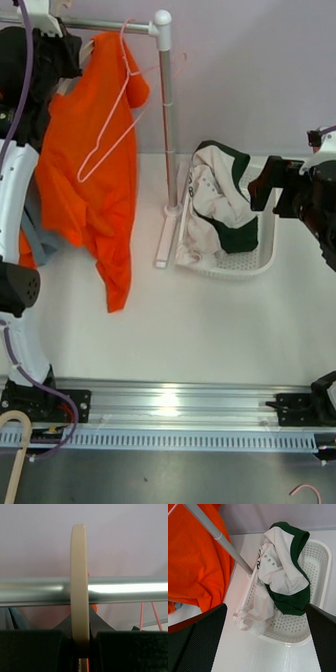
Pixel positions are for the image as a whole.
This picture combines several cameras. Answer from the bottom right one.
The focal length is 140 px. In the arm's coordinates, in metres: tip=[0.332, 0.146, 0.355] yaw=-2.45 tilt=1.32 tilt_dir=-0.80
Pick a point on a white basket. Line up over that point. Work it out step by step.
White basket: pixel (322, 570)
Spot straight below the gripper: (297, 634)
Gap right in the picture ≈ 0.106 m
Gap up in the picture ≈ 0.211 m
Picture right, in the arm's axes = (cos(yaw), sin(yaw)) = (cos(-2.45), sin(-2.45)) = (-0.770, -0.638)
Picture up, in the arm's axes = (-sin(yaw), cos(yaw)) = (0.638, -0.770)
Move = gap right · picture right + gap up · picture up = 0.106 · (-0.770, -0.638) + 0.211 · (0.638, -0.770) = (0.053, -0.230) m
Goal = tip + move = (0.332, 0.146) + (0.053, -0.230) = (0.385, -0.084) m
Length of the move = √(0.053² + (-0.230)²) = 0.236 m
Already lined up (within 0.02 m)? 0.236 ≥ 0.02, so no
